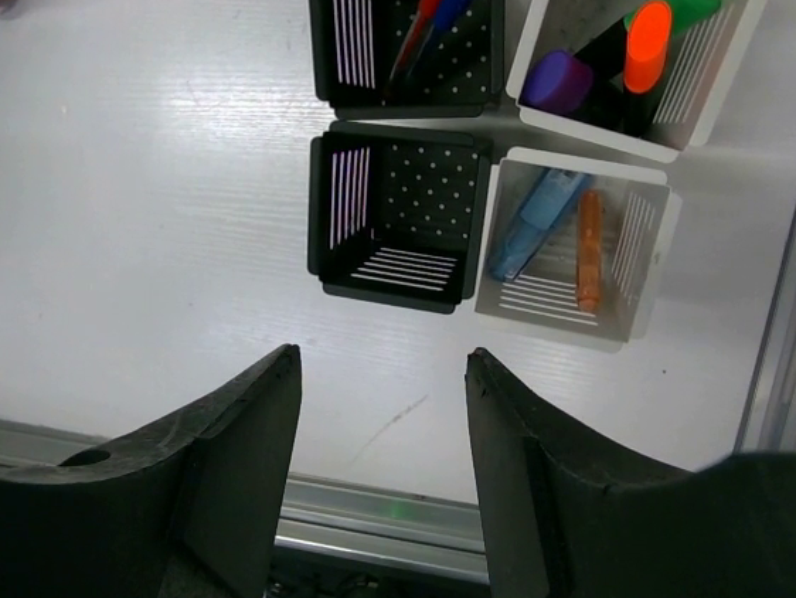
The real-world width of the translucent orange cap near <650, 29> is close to 1.6 centimeters.
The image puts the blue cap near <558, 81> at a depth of 23.8 centimeters.
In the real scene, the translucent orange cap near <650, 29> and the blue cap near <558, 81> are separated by 4.0 centimeters, point to point.
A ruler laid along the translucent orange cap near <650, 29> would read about 3.9 centimeters.
